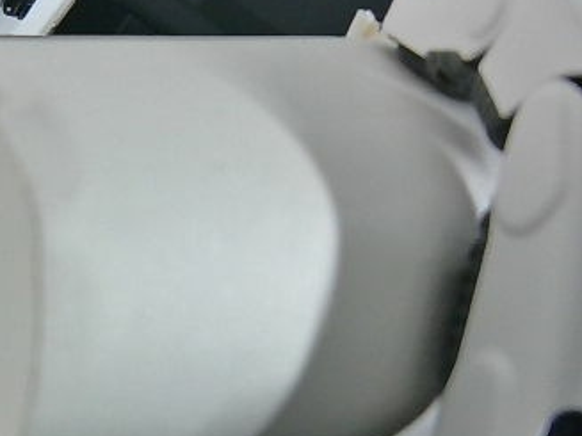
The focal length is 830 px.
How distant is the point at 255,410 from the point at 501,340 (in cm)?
2.8

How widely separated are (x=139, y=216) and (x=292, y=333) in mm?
22

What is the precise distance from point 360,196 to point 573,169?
0.023 metres

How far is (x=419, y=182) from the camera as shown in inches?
4.12

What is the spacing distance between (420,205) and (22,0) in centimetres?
81.2

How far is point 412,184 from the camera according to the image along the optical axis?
0.341ft

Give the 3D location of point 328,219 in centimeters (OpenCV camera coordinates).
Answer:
(0.4, 0.0, 9.4)

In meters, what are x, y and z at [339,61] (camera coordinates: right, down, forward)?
(0.006, -0.021, 0.114)

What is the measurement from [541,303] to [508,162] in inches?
0.70

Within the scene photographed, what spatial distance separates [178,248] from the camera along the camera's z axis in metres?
0.085

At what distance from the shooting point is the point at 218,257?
0.286 feet

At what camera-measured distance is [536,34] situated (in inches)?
4.09

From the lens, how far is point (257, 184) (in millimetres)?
92

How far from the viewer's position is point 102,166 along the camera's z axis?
0.277 ft

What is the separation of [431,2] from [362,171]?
0.031 metres

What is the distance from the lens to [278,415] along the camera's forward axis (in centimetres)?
9.5

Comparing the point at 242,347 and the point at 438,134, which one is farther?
the point at 438,134

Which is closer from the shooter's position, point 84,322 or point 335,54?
point 84,322

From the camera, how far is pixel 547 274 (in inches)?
3.53

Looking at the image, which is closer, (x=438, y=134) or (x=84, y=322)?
(x=84, y=322)

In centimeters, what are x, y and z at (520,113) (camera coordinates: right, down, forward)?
(2.6, -1.2, 9.9)
